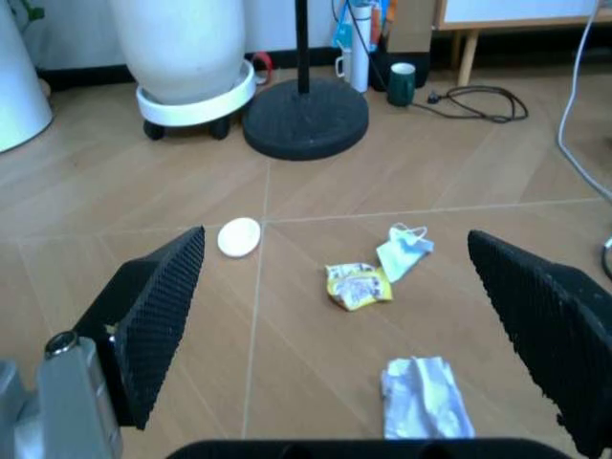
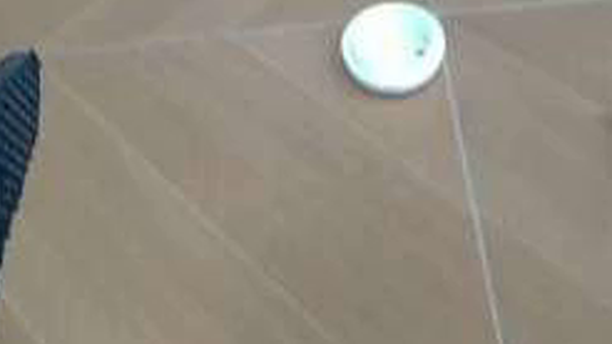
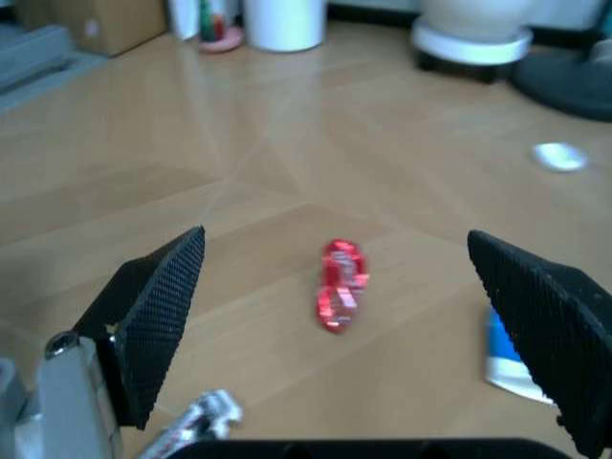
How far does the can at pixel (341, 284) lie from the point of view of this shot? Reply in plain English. The can at pixel (341, 284) appears at a camera distance of 18.6 in.
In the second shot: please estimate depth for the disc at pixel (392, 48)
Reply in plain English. The estimated depth of the disc at pixel (392, 48) from the camera is 28.8 in.
